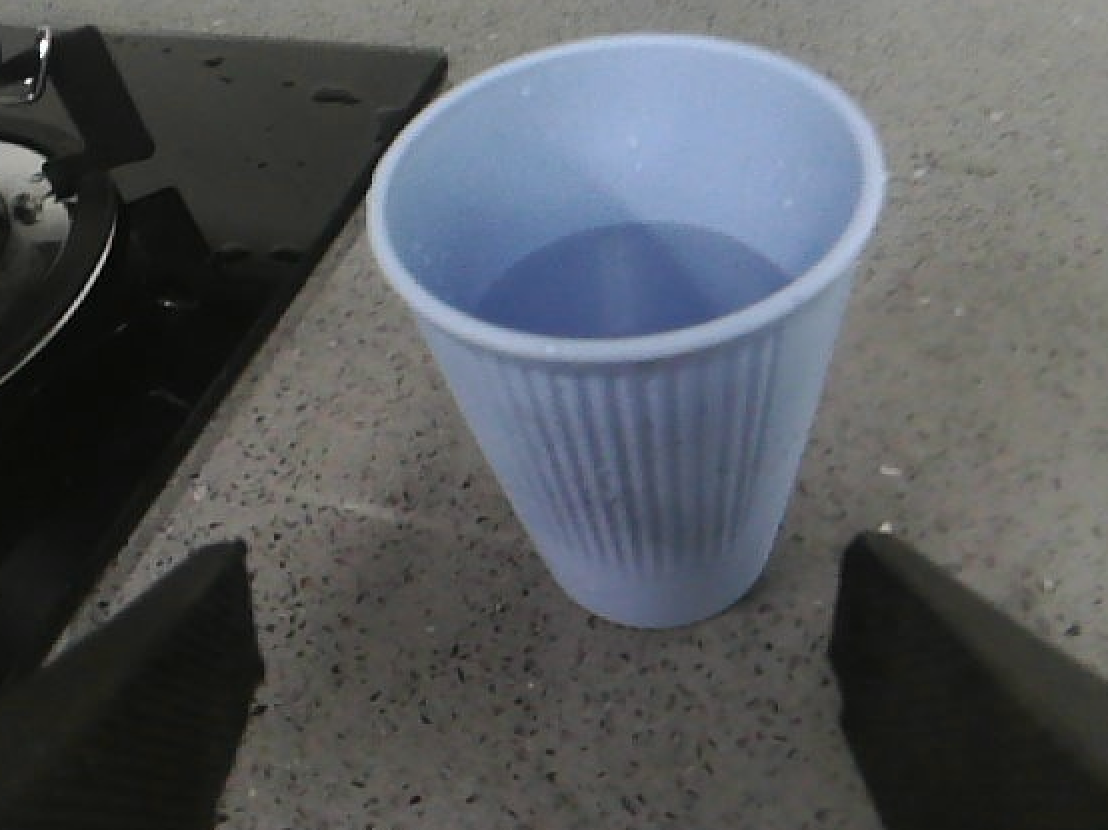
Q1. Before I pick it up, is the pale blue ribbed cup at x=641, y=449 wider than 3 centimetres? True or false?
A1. true

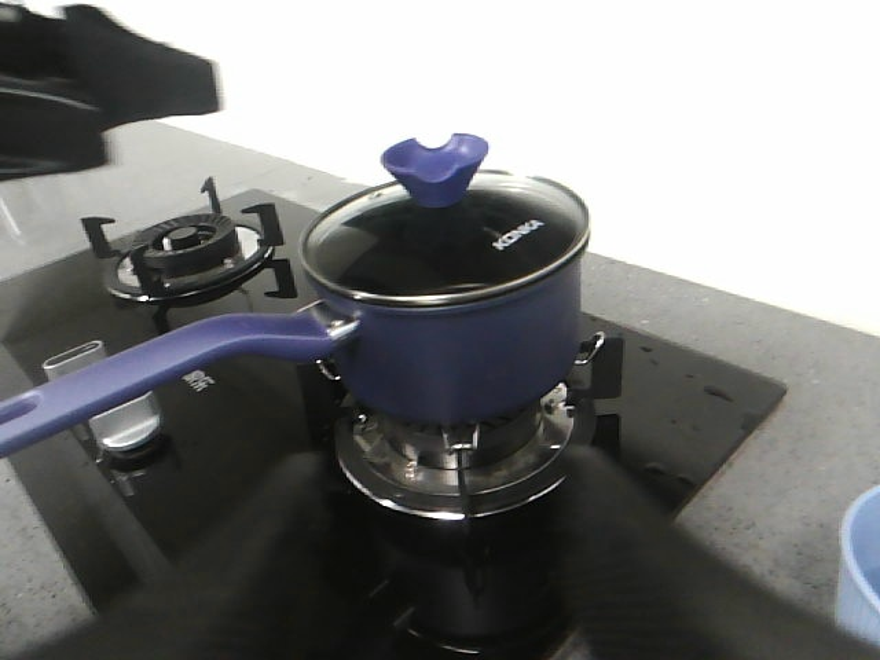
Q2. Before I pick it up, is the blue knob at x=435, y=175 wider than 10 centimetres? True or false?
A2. false

